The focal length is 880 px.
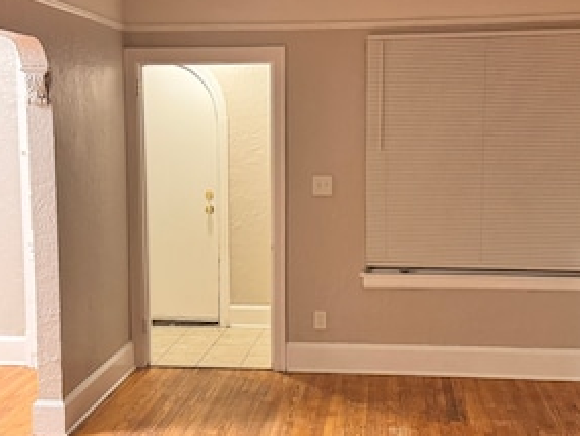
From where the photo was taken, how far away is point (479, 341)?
5.37 metres

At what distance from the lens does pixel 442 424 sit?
14.9 feet

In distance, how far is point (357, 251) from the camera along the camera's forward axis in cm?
539

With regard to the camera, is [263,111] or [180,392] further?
[263,111]

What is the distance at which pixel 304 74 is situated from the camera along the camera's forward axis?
17.3 ft

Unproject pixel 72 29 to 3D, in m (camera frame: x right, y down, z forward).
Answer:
(-1.10, -0.95, 4.45)

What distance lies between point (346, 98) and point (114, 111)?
1381 millimetres

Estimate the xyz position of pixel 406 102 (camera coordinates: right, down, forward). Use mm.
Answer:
(685, -677, 5203)

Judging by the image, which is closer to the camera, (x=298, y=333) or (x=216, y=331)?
(x=298, y=333)

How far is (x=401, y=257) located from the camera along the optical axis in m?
5.33

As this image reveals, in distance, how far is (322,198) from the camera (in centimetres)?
536

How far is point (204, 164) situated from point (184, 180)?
203 millimetres

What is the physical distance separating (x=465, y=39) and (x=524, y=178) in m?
0.88

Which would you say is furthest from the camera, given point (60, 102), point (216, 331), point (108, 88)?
point (216, 331)

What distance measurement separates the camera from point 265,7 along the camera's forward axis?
5.24 metres

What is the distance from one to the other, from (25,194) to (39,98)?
1431 millimetres

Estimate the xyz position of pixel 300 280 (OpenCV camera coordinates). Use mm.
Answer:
(63, 389, 5452)

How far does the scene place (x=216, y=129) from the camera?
6.64 metres

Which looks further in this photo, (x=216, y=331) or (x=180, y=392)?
(x=216, y=331)

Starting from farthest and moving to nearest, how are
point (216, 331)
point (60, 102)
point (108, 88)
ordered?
point (216, 331) → point (108, 88) → point (60, 102)

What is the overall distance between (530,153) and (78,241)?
2.62 metres

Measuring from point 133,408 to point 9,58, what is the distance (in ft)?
7.66

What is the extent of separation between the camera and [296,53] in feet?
17.3
